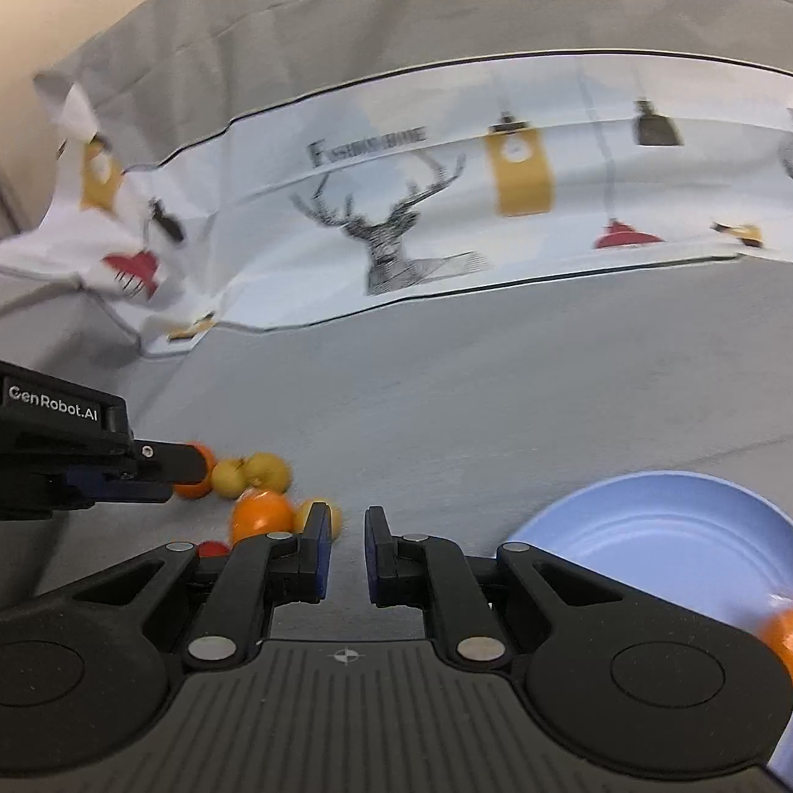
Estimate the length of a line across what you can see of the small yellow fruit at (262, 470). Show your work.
Actual size ~ 3.0 cm
Opposite edges: (244, 466), (291, 476)
Apparent size = sqrt((291 - 244)**2 + (476 - 466)**2) = 48 px
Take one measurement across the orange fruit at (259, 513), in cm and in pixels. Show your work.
Actual size ~ 3.6 cm
Opposite edges: (230, 520), (291, 507)
Apparent size = sqrt((291 - 230)**2 + (520 - 507)**2) = 62 px
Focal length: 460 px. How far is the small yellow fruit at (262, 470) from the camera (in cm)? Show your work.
Distance from the camera = focal length * actual size / apparent size = 460 * 3.0 / 48 = 28.8 cm
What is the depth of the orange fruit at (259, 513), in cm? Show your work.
Distance from the camera = focal length * actual size / apparent size = 460 * 3.6 / 62 = 26.7 cm
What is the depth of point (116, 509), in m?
0.312
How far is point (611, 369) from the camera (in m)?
0.278
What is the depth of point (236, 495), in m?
0.287
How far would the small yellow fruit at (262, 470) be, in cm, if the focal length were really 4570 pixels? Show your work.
Distance from the camera = focal length * actual size / apparent size = 4570 * 3.0 / 48 = 285.6 cm
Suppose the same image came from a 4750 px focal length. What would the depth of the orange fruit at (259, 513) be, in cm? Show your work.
Distance from the camera = focal length * actual size / apparent size = 4750 * 3.6 / 62 = 275.8 cm
